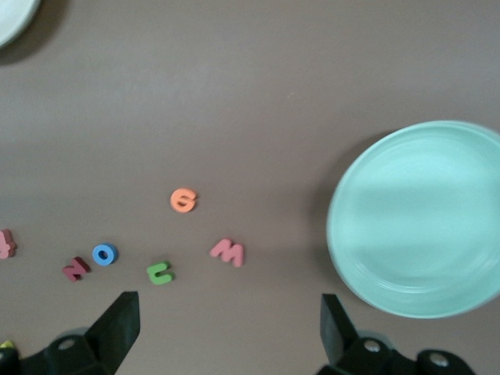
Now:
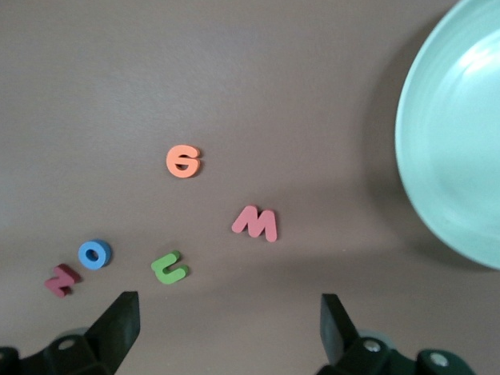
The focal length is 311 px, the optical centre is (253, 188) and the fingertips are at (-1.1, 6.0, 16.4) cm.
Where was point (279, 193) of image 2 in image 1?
[248, 233]
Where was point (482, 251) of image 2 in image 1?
[372, 294]
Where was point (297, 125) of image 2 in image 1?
[268, 188]
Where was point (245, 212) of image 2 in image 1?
[221, 243]
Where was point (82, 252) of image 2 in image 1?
[95, 251]
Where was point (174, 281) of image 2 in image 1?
[162, 283]
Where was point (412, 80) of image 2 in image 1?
[349, 176]
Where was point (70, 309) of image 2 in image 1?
[79, 291]
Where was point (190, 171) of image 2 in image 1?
[187, 208]
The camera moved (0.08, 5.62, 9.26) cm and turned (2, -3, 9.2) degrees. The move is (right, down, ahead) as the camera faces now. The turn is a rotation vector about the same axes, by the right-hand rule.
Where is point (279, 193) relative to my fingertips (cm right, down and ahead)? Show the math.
Match in image 1: (248, 233)
Lens distortion: small
Without the rotation = (248, 233) rotated by (-2, 3, -9.2) degrees = (272, 243)
Parallax in y = 243 - 193 = 50 px
Pixels from centre = 243 - 188 = 55 px
Depth = (focal length × move down - pixels from centre × move ahead) / parallax = (311 × 5.62 - 55 × 9.26) / 50 = (1747.82 - 509.3) / 50 = 1238.52 / 50 = 24.8 cm
Right of the camera = (x - centre x) × depth / focal length = (279 - 253) × 24.8 / 311 = 2.1 cm
Down from the camera = (y - centre y) × depth / focal length = (193 - 188) × 24.8 / 311 = 0.4 cm
From the fingertips = (right, down, depth) - fingertips = (2.1, 0.4, 24.8) - (-1.1, 6.0, 16.4) = (3.2, -5.6, 8.4) cm
Between the fingers? no
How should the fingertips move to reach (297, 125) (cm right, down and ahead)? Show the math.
Match in image 1: (268, 188)
Lens distortion: small
Without the rotation = (268, 188) rotated by (-2, 3, -9.2) degrees = (285, 195)
Parallax in y = 195 - 125 = 70 px
Pixels from centre = 195 - 188 = 7 px
Depth = (focal length × move down - pixels from centre × move ahead) / parallax = (311 × 5.62 - 7 × 9.26) / 70 = (1747.82 - 64.82) / 70 = 1683 / 70 = 24.0 cm
Right of the camera = (x - centre x) × depth / focal length = (297 - 253) × 24.0 / 311 = 3.4 cm
Down from the camera = (y - centre y) × depth / focal length = (125 - 188) × 24.0 / 311 = -4.9 cm
From the fingertips = (right, down, depth) - fingertips = (3.4, -4.9, 24.0) - (-1.1, 6.0, 16.4) = (4.5, -10.9, 7.6) cm
Between the fingers? no
